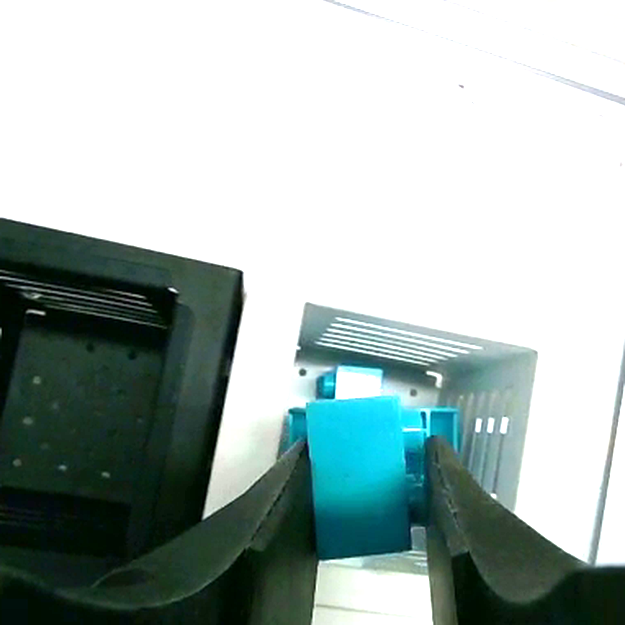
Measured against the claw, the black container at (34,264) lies left.
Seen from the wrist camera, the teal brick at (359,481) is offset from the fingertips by 3 mm left.
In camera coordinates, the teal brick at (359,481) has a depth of 134 mm.
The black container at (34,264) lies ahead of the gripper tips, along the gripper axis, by 53 mm.
